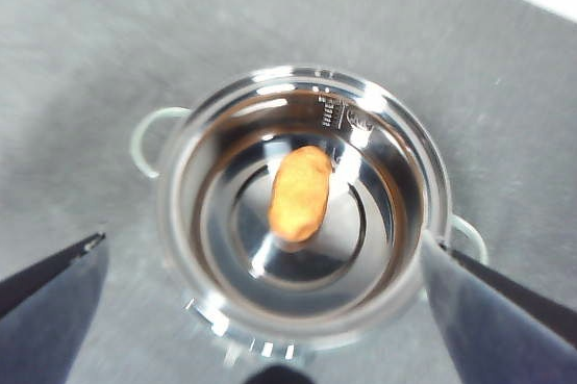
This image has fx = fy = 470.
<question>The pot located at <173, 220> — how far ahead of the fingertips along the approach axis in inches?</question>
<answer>~9 in</answer>
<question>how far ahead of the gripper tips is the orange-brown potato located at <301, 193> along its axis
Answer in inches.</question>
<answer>~10 in</answer>
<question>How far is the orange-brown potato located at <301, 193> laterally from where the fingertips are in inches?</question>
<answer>1 in to the right</answer>
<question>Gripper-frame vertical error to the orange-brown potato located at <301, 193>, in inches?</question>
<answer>4 in down</answer>
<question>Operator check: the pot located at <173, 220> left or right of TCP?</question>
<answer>Left</answer>
